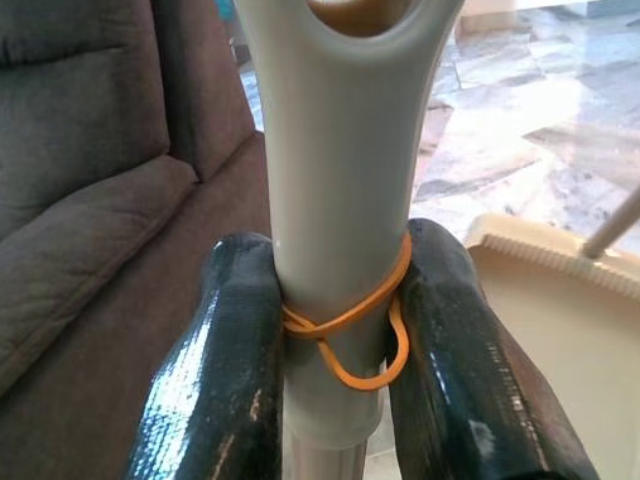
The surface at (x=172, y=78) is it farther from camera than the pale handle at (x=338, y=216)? yes
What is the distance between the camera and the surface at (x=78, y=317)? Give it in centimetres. I'd say 66.2 cm.
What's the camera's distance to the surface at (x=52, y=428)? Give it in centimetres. The depth is 62.7 cm.
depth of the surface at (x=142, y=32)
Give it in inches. Maybe 30.3 in.
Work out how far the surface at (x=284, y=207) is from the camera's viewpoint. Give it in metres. About 0.072 m from the camera.
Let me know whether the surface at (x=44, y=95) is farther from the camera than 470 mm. yes
